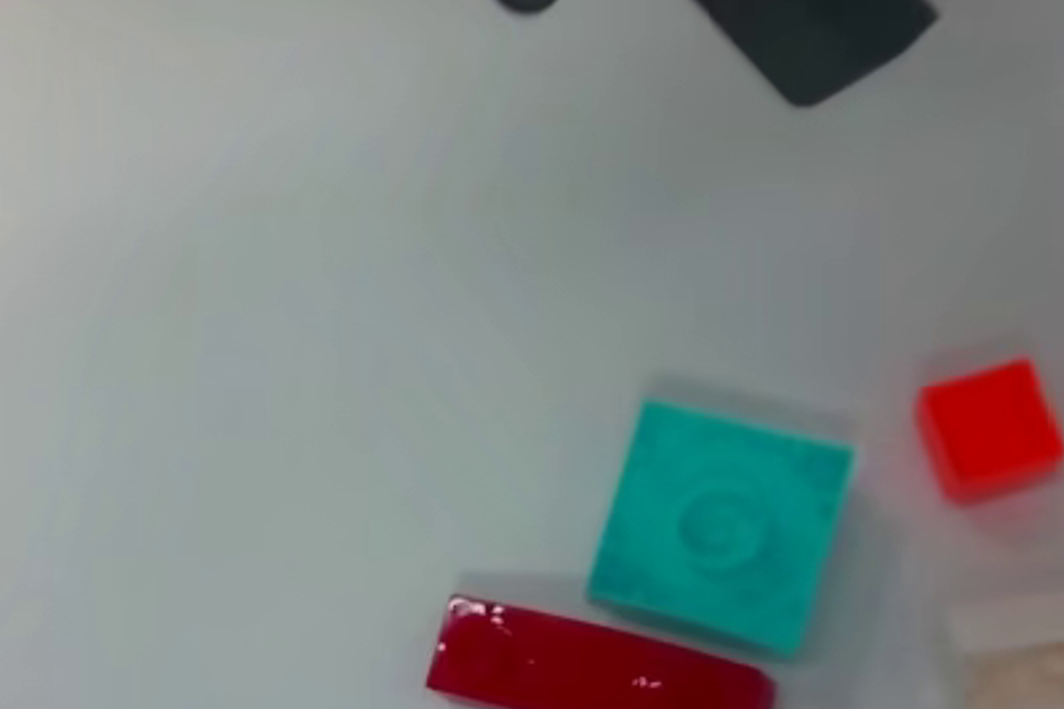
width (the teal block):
1.3 inches
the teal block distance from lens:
9.4 inches
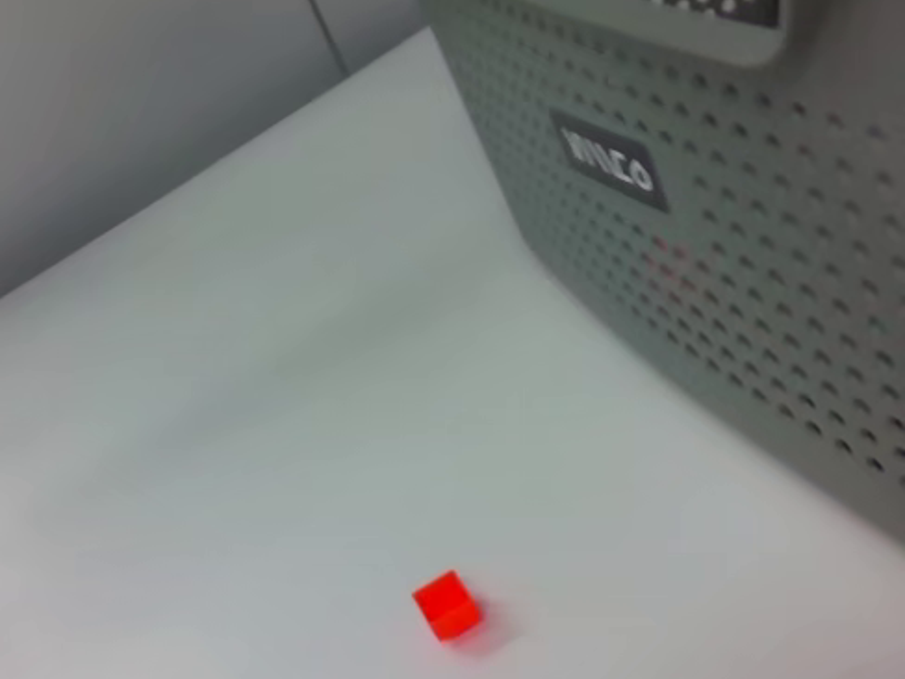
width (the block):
0.6 inches
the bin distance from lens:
10.6 inches
